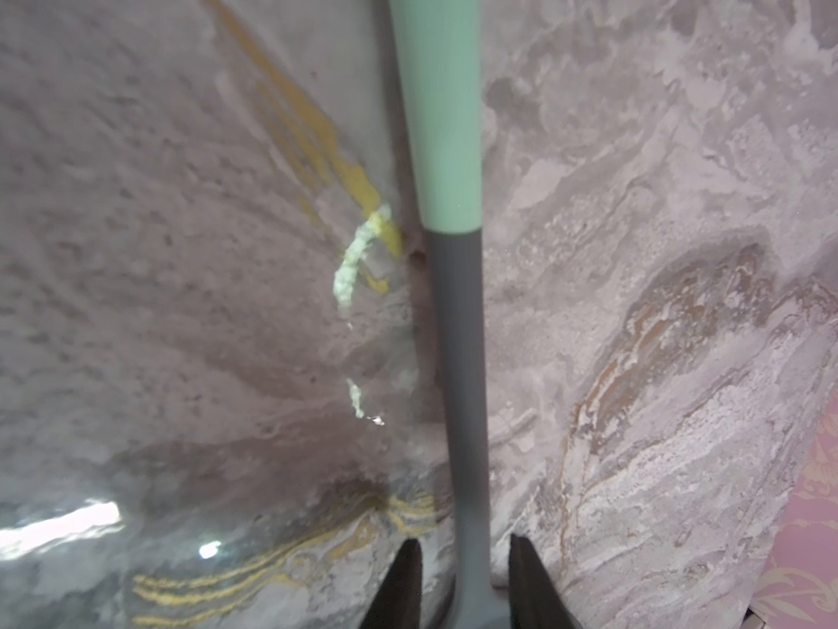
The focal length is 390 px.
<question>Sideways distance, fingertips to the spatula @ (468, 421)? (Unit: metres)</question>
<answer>0.001 m to the right</answer>
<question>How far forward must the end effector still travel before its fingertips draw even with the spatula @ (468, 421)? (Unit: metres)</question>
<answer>0.017 m</answer>
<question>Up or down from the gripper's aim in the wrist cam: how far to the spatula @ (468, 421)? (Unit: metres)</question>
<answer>0.027 m up</answer>
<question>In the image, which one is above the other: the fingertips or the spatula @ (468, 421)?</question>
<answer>the spatula @ (468, 421)</answer>
